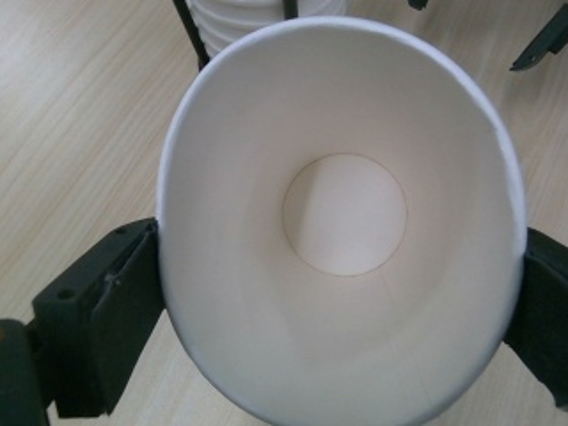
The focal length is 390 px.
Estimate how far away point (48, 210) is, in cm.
24.4
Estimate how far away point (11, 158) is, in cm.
25.6
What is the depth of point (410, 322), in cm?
9.3
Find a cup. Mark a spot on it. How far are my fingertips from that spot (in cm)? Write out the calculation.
Where the fingertips would meet: at (313, 238), depth ≈ 11.4 cm
Cup: at (339, 220), depth ≈ 12.3 cm
Forward = object depth - fingertip depth = 12.3 - 11.4 = 0.9 cm
Right of the fingertips ≈ 0.9 cm
Down from the fingertips ≈ -0.5 cm
Straight-line distance = √(forward² + right² + down²) = √(0.9² + 0.9² + (-0.5)²) = 1.4 cm
